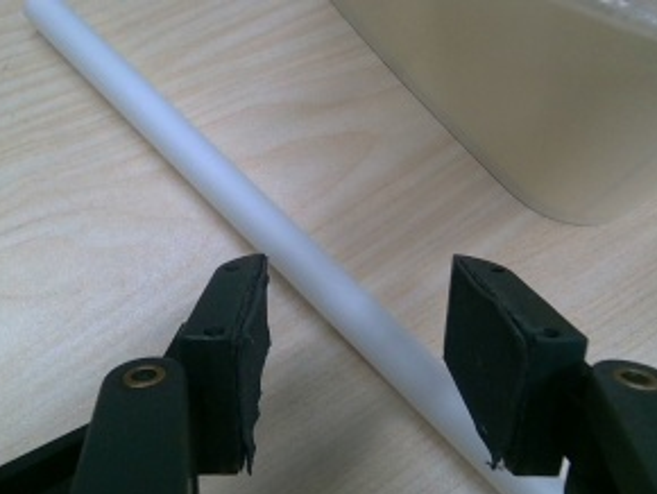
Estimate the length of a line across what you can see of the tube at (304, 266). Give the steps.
Actual size ≈ 1.2 cm
Opposite edges: (289, 282), (321, 250)
Size in the image = sqrt((321 - 289)^2 + (282 - 250)^2) = 45 px
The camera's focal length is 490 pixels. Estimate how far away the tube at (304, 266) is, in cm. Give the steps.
Distance = focal length * actual size / size in the image = 490 * 1.2 / 45 = 13.1 cm
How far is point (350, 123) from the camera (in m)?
0.155
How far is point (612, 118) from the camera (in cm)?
10.5
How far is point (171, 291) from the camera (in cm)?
12.8
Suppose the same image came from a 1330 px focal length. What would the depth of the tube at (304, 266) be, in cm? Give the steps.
Distance = focal length * actual size / size in the image = 1330 * 1.2 / 45 = 35.5 cm
